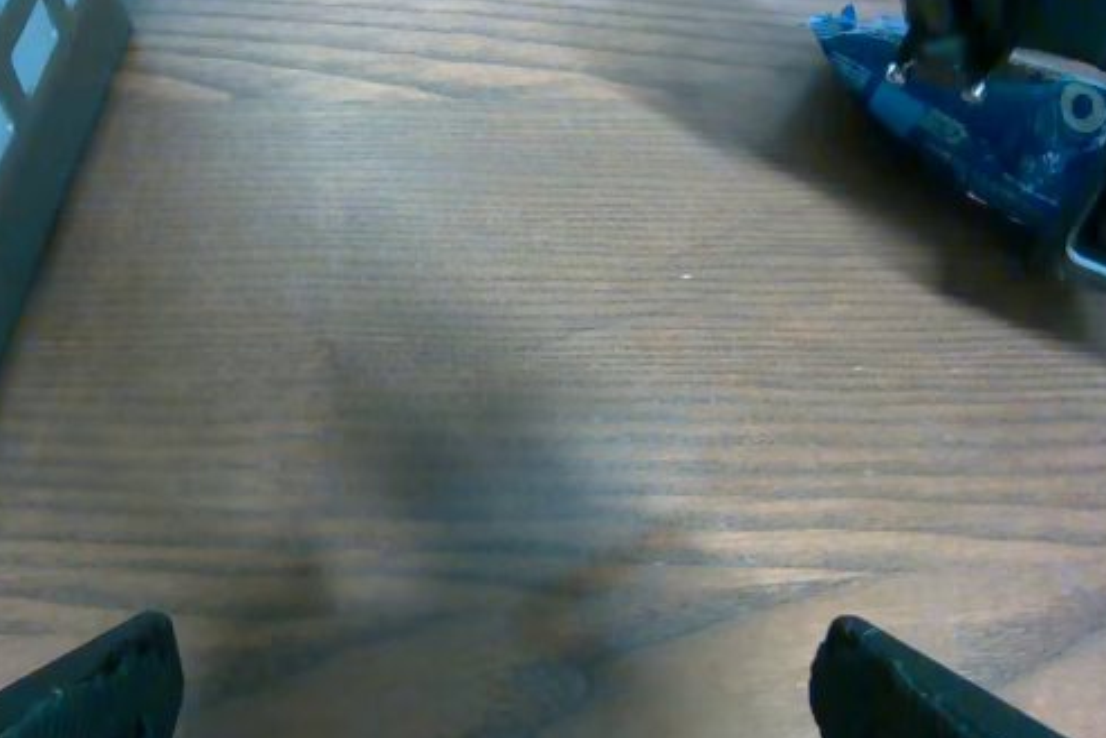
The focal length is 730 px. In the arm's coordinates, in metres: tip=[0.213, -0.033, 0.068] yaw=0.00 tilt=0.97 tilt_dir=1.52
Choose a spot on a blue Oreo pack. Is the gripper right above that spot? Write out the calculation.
Blue Oreo pack: at (1012, 142)
Where the gripper would land: (458, 721)
Gap right in the picture ≈ 0.176 m
Gap up in the picture ≈ 0.174 m
Picture right, in the arm's axes = (cos(yaw), sin(yaw)) = (cos(0.00), sin(0.00)) = (1.000, 0.000)
Picture up, in the arm's axes = (-sin(yaw), cos(yaw)) = (0.000, 1.000)
Move = gap right × picture right + gap up × picture up = 0.176 × (1.000, 0.000) + 0.174 × (0.000, 1.000) = (0.176, 0.174) m
Goal = tip + move = (0.213, -0.033) + (0.176, 0.174) = (0.389, 0.141) m
Length of the move = √(0.176² + 0.174²) = 0.247 m
Lined up (within 0.02 m)? 0.247 ≥ 0.02, so no
